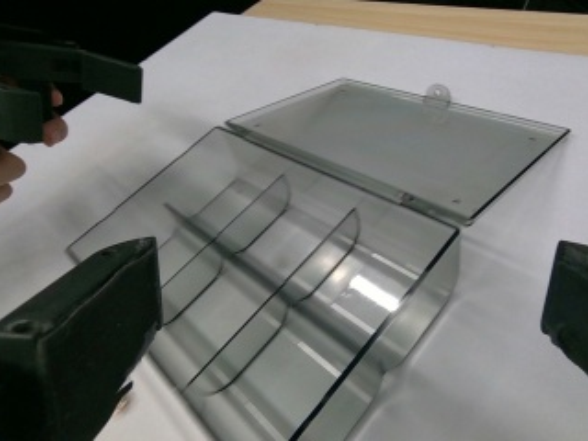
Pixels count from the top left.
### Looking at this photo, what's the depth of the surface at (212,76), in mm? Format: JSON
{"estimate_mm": 435}

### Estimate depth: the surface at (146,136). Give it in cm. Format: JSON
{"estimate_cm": 39.0}

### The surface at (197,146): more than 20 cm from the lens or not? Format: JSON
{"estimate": true}

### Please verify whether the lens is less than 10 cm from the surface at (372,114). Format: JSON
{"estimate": false}

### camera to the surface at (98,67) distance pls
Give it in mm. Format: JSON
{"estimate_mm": 265}

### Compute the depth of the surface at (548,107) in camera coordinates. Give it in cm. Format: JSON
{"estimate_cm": 25.4}

